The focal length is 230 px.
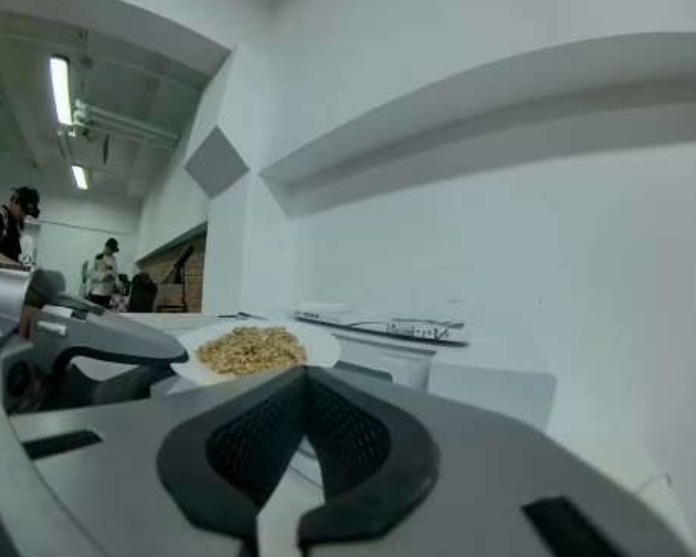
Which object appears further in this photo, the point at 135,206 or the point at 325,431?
the point at 135,206

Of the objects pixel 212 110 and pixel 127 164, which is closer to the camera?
pixel 212 110

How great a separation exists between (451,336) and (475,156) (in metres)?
0.486

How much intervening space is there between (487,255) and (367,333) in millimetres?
371

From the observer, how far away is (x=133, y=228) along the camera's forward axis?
3.608 metres

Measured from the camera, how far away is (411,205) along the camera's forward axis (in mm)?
587

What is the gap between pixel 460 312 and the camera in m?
0.510

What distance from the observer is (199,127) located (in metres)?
0.781

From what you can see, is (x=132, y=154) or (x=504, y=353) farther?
(x=132, y=154)

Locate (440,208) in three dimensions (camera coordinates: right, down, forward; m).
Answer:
(0.230, -0.168, 0.542)

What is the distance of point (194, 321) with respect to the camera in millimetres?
321

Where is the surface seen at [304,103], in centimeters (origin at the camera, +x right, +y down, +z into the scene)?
(-12.6, -56.9, 61.6)

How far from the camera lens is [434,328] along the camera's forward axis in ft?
0.733

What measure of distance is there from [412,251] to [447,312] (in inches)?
6.76

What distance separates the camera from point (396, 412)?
0.075m

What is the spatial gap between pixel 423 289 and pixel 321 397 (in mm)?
509

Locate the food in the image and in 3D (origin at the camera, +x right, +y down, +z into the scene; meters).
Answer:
[252,348], at (-0.078, 0.060, 0.179)

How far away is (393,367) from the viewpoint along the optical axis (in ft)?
0.770
